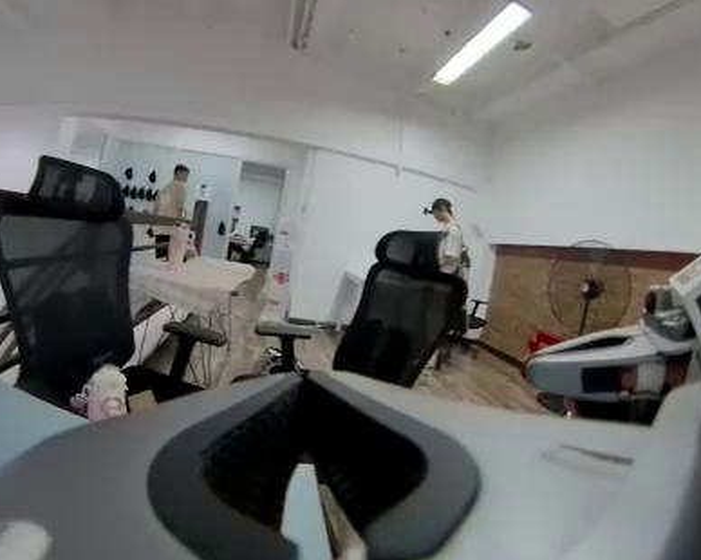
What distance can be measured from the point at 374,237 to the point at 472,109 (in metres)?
2.35

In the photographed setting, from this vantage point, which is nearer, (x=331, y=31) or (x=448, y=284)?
(x=448, y=284)

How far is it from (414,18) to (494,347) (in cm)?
385.0

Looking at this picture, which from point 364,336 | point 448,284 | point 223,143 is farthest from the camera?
point 223,143

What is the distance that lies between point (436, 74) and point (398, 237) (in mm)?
2310

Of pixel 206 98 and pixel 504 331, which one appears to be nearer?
pixel 206 98

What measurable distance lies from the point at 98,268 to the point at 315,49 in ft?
11.36

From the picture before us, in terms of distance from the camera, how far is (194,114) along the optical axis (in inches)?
93.10

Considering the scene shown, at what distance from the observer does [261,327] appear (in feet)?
3.47

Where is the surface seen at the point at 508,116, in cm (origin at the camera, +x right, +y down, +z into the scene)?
(228.9, -214.6, 320.5)

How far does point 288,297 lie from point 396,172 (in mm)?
2032

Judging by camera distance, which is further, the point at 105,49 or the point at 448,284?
the point at 105,49

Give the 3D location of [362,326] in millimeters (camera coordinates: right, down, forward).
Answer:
(50, 188, 1124)

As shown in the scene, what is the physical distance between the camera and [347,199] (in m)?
3.14

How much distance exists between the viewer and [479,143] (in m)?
3.45

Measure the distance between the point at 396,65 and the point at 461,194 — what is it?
186.7 centimetres

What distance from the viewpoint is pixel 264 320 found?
306.4 centimetres

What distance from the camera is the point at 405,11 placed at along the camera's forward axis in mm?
1917

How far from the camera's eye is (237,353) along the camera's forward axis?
2082 mm

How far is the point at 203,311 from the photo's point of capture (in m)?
1.14

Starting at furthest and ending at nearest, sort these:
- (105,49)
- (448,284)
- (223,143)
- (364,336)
(223,143), (105,49), (364,336), (448,284)

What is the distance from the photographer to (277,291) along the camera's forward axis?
3.22m

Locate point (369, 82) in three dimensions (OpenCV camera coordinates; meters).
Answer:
(0.330, -2.434, 2.882)
